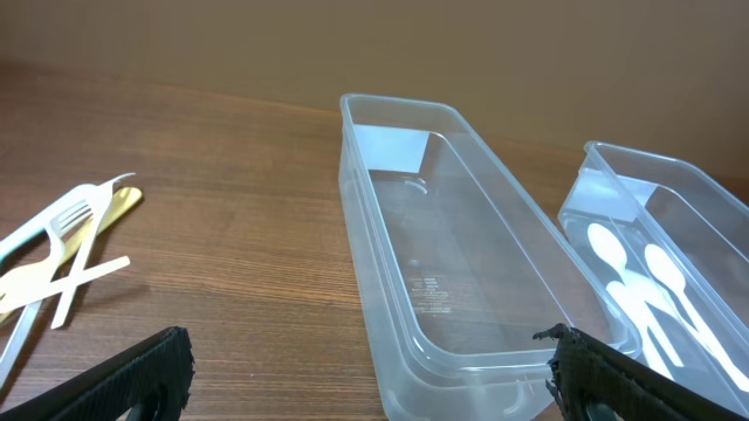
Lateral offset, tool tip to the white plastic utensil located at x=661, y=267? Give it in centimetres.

30.3cm right.

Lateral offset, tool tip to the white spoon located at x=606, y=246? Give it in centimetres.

26.2cm right.

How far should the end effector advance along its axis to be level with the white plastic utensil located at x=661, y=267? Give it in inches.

Approx. 10.2in.

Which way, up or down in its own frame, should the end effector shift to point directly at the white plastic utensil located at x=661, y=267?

Down.

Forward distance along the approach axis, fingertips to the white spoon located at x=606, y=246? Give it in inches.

Approx. 11.6in.

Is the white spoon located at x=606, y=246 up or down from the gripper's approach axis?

Down.

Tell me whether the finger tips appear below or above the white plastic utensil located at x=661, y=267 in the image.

Below.

